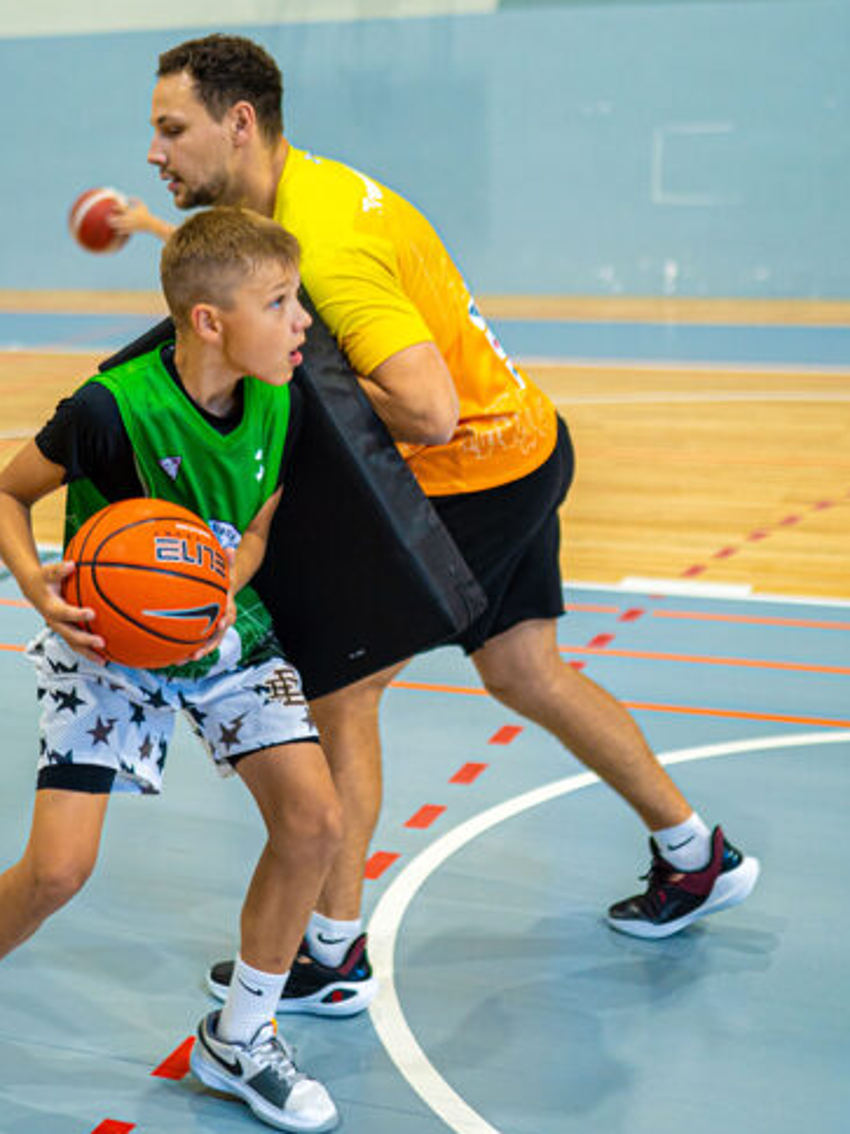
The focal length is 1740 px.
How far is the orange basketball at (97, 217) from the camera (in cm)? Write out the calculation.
Edges: (97, 188), (97, 254)
Real size ≈ 26.4 cm
Size in pixels = 254 - 188 = 66 px
Distance = focal length × real size / size in pixels = 1740 × 26.4 / 66 = 696.0 cm
